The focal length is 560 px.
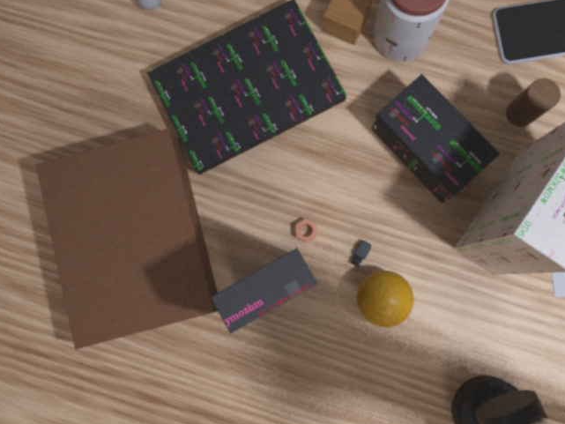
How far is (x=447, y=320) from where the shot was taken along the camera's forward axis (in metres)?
0.68

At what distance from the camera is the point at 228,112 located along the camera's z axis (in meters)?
0.71

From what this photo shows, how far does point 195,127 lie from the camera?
70.7 cm

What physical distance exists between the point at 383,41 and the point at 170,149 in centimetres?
29.3

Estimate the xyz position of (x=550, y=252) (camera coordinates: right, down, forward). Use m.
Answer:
(0.233, 0.035, 0.483)

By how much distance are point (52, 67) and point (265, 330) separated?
1.475ft

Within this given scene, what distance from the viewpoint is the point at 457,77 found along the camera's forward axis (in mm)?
721

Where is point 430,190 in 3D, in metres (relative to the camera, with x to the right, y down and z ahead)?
(0.186, -0.026, 0.699)

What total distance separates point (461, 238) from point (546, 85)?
0.660ft

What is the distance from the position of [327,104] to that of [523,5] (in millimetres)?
286

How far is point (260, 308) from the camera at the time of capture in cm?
50.9

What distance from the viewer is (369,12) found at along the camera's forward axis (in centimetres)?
73.0

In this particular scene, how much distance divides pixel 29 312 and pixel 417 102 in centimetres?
54.7

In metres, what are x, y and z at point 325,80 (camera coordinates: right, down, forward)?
(0.055, -0.165, 0.705)

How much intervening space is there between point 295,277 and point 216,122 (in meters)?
0.28

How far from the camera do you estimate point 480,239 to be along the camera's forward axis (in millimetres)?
591

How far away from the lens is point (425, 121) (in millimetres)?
647

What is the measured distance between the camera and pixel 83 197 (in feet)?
2.20
